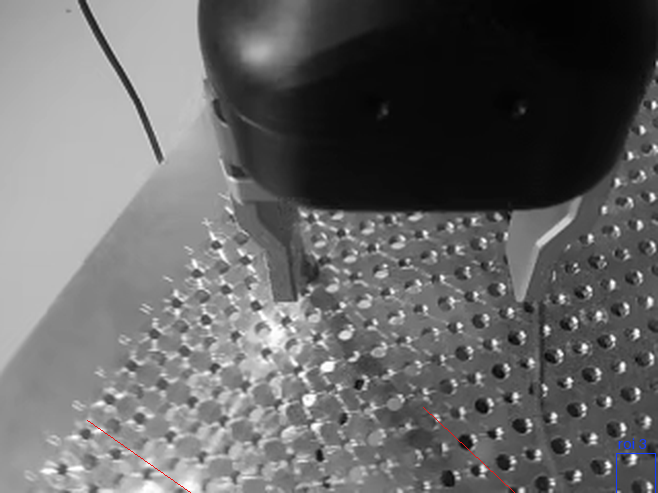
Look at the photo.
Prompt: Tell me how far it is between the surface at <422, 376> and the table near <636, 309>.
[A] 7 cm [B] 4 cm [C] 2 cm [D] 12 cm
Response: D

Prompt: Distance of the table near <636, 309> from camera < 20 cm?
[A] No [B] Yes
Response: A

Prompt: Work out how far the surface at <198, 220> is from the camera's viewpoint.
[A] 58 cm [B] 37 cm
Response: B

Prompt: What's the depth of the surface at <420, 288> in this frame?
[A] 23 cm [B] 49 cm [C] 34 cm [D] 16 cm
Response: C

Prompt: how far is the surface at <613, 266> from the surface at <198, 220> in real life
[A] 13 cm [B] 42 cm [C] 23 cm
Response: C

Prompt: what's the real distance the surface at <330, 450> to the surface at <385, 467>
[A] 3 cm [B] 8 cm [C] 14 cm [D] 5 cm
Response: A

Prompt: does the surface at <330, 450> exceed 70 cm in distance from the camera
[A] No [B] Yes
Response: A

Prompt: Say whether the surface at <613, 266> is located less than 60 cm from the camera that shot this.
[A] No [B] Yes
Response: B

